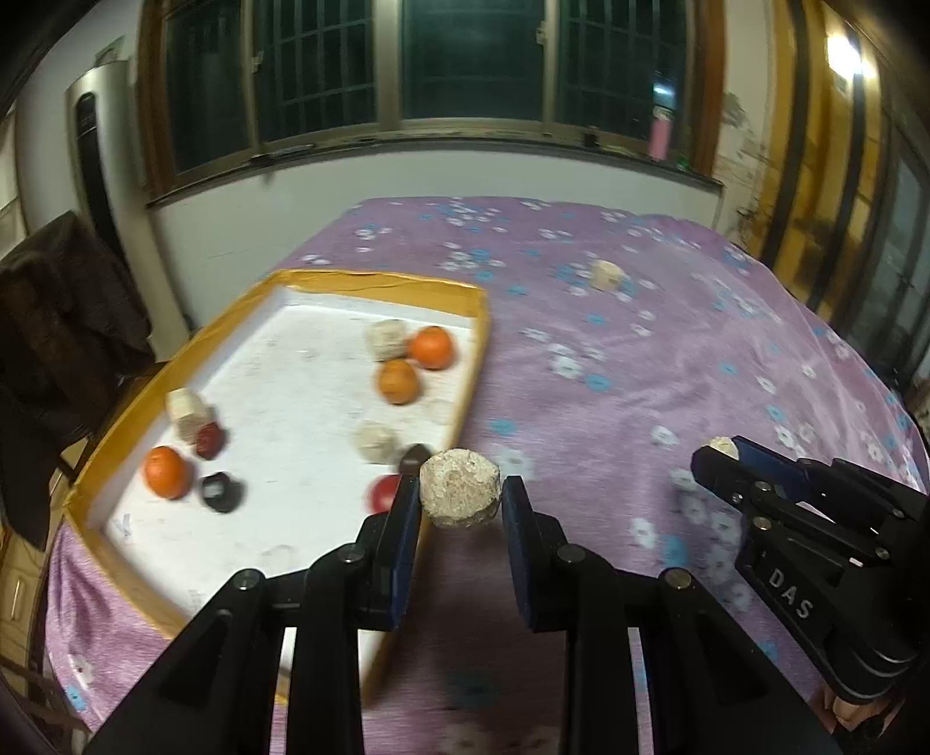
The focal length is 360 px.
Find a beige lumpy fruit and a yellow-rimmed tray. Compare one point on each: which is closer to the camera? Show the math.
Beige lumpy fruit: pixel (460, 482), depth ≈ 12.0 cm
Yellow-rimmed tray: pixel (372, 282), depth ≈ 31.5 cm
Depths: 12.0 < 31.5
Answer: beige lumpy fruit
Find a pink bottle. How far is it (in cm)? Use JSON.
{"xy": [658, 137], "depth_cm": 92.9}
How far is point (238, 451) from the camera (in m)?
0.206
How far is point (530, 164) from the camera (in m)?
1.097
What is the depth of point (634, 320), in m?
0.335
